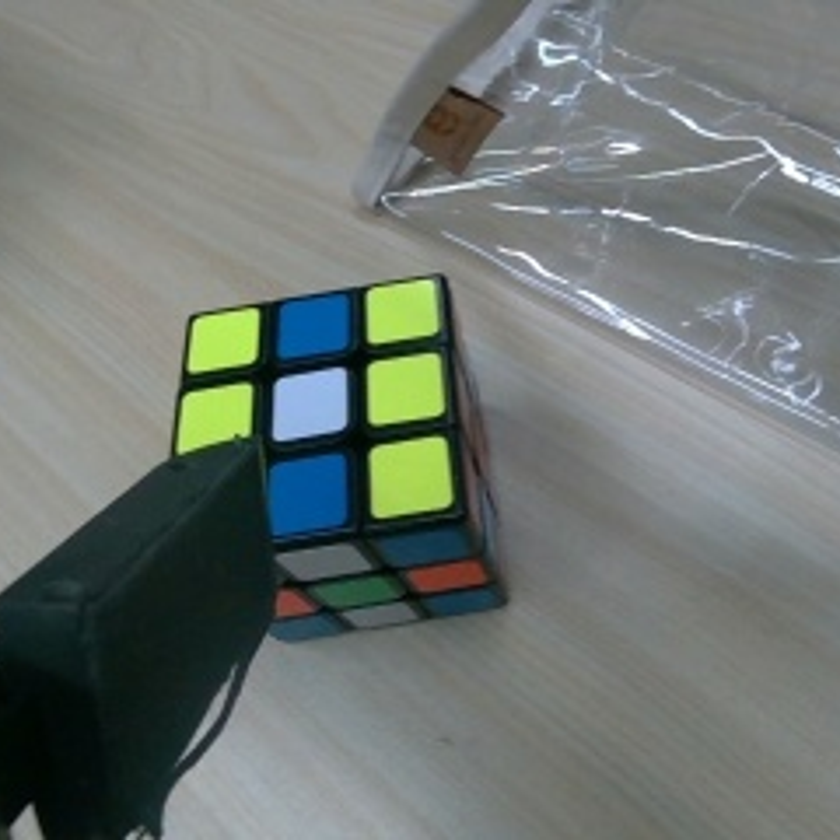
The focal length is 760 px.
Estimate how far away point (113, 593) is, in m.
0.06
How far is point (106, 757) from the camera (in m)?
0.06
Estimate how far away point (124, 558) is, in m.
0.07
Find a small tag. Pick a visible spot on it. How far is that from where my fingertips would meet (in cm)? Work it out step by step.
Where the fingertips would meet: at (584, 463), depth ≈ 11.2 cm
Small tag: at (456, 124), depth ≈ 22.2 cm
Forward = object depth - fingertip depth = 22.2 - 11.2 = 11.0 cm
Right of the fingertips ≈ -2.8 cm
Down from the fingertips ≈ -9.3 cm
Straight-line distance = √(forward² + right² + down²) = √(11.0² + (-2.8)² + (-9.3)²) = 14.7 cm
